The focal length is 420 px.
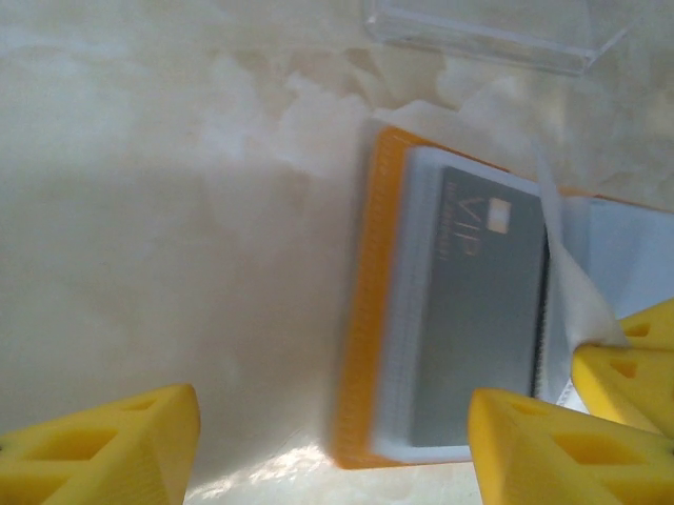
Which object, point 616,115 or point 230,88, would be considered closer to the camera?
point 230,88

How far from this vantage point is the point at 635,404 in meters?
0.086

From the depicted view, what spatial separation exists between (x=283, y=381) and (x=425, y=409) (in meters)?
0.044

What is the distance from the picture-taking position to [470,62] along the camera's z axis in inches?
6.03

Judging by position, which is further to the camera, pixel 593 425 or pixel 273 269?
pixel 273 269

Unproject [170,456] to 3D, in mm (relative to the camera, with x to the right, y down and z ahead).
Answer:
(-31, 38, 78)

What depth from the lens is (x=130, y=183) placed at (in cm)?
10.8

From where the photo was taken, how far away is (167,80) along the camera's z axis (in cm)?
11.3

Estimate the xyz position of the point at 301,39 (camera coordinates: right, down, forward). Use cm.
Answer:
(-0.9, -6.7, 12.8)

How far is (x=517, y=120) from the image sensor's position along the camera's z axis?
16.1cm

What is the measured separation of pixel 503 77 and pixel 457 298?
0.092 metres

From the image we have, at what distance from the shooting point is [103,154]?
0.106 metres

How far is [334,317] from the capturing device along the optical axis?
0.421ft

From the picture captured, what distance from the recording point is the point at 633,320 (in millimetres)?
107

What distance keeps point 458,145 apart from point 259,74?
7.4cm

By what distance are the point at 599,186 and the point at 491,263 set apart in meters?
0.083

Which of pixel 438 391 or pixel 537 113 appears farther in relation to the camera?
pixel 537 113

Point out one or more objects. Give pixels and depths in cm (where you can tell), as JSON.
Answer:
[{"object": "clear stand", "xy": [484, 32]}, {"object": "grey credit card", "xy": [490, 305], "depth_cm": 13.5}, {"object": "table", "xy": [158, 210], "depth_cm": 11.0}, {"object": "card holder", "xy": [363, 316], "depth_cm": 12.7}]
